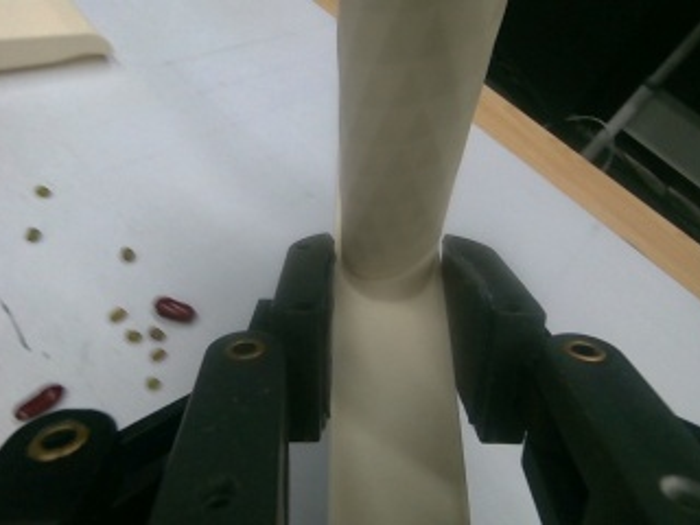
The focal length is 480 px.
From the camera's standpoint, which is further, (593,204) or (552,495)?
(593,204)

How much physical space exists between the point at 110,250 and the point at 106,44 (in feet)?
0.412

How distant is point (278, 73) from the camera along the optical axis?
0.977ft

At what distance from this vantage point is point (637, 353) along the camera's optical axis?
246 millimetres

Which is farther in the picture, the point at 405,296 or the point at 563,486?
the point at 405,296

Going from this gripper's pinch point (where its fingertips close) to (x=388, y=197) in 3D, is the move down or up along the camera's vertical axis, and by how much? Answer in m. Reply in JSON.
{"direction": "up", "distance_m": 0.018}

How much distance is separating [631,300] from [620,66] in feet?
4.632

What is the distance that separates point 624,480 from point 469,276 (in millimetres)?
45

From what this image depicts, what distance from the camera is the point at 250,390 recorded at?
6.3cm

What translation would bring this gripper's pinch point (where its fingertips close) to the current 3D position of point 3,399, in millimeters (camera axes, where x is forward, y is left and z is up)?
(35, 117, -36)

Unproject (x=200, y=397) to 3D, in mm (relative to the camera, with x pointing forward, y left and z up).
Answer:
(62, 20, -18)

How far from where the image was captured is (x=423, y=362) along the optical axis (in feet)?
0.306

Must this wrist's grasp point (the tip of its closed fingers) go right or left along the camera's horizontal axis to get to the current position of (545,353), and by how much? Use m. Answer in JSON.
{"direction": "right", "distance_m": 0.021}

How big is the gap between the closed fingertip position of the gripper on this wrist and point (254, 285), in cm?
10.1

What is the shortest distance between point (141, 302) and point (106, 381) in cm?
3.2

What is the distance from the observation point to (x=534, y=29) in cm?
157.3

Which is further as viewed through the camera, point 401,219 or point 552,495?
point 401,219

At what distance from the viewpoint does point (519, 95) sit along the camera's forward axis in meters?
1.692

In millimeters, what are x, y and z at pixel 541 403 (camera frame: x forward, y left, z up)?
(74, -30, -22)

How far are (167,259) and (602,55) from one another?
63.14 inches

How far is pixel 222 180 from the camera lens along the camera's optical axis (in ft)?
0.756

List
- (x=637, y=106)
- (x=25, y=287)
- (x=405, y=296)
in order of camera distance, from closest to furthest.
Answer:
(x=405, y=296) → (x=25, y=287) → (x=637, y=106)

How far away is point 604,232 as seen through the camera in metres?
0.303

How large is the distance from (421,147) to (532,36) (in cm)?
179.1

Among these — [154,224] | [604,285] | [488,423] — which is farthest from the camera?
[604,285]

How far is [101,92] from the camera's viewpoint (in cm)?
24.1

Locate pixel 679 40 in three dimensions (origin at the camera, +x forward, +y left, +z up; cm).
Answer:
(125.1, -87.3, 58.9)
